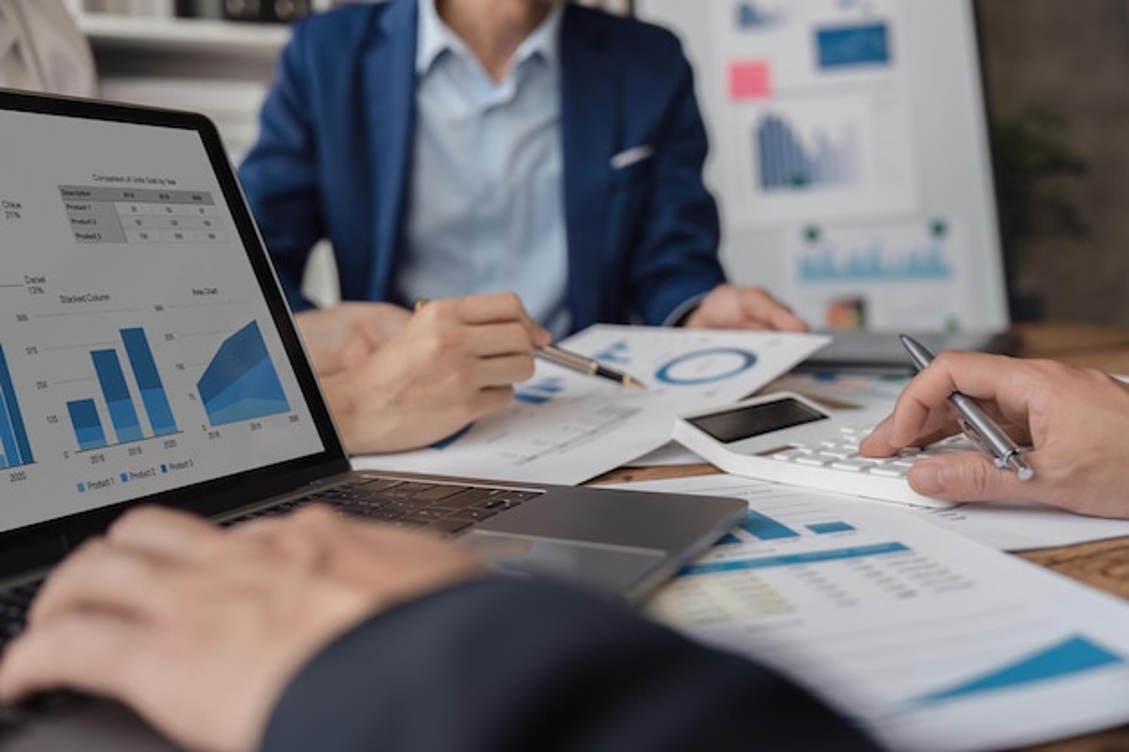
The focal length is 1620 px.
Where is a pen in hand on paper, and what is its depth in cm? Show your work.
Position in the image: (572, 359)
Edges: (415, 302), (644, 388)
Size in pixels = sqrt((644 - 415)^2 + (388 - 302)^2) = 245 px
Real size ≈ 15.4 cm
Depth = focal length * real size / size in pixels = 1620 * 15.4 / 245 = 101.8 cm
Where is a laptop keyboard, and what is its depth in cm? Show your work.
Position in the image: (410, 502)
Edges: (229, 523), (540, 495)
Size in pixels = sqrt((540 - 229)^2 + (523 - 495)^2) = 312 px
Real size ≈ 15.0 cm
Depth = focal length * real size / size in pixels = 1620 * 15.0 / 312 = 77.9 cm
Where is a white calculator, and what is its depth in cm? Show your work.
Position in the image: (805, 446)
Edges: (675, 424), (967, 449)
Size in pixels = sqrt((967 - 675)^2 + (449 - 424)^2) = 293 px
Real size ≈ 15.9 cm
Depth = focal length * real size / size in pixels = 1620 * 15.9 / 293 = 87.9 cm
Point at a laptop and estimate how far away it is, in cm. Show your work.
Position in the image: (895, 354)
Edges: (796, 368), (1019, 338)
Size in pixels = sqrt((1019 - 796)^2 + (368 - 338)^2) = 225 px
Real size ≈ 16.0 cm
Depth = focal length * real size / size in pixels = 1620 * 16.0 / 225 = 115.2 cm
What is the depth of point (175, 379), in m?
0.77
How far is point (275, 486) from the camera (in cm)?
79.2
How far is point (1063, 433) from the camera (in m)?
0.77
